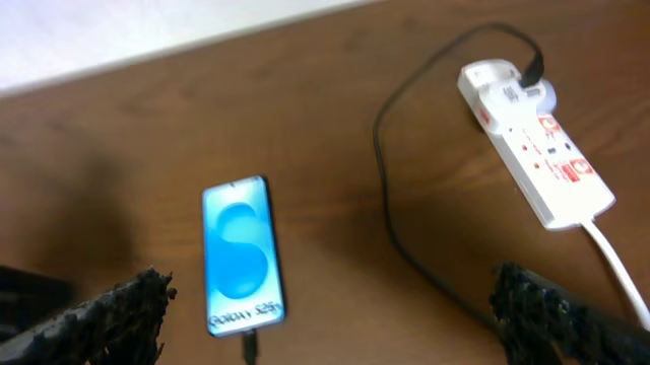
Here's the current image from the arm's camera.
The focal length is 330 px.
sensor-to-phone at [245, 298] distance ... 30.9 centimeters.
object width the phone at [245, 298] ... 7.4 centimeters.
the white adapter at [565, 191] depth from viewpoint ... 30.0 centimeters.
